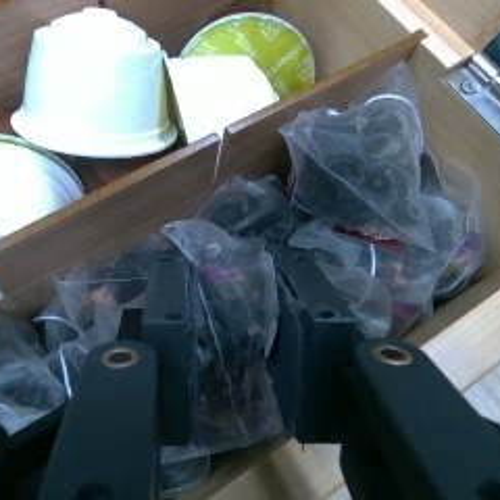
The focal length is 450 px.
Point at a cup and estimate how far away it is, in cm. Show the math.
Position in the image: (92, 111)
Endpoints: (26, 83), (165, 83)
Span in pixels = 165 − 26 = 139 px
Actual span ≈ 4.1 cm
Depth = focal length × actual span / span in pixels = 450 × 4.1 / 139 = 13.3 cm
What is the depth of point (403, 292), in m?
0.121
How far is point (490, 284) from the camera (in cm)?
11.7
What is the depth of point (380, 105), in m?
0.118
